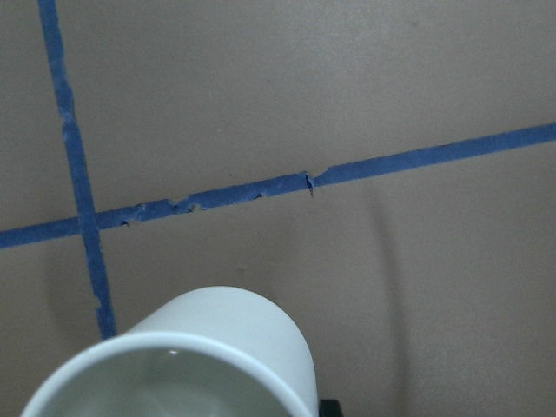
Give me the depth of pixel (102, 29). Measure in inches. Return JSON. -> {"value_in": 8.9}
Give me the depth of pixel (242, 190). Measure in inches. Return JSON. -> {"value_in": 8.8}
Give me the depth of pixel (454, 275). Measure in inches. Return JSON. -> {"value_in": 8.7}
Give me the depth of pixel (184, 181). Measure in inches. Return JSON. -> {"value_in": 8.8}
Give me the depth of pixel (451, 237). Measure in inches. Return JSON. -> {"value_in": 8.7}
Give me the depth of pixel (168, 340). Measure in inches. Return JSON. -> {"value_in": 4.8}
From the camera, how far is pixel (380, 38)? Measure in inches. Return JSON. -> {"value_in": 8.8}
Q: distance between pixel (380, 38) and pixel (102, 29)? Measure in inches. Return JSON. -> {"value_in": 6.2}
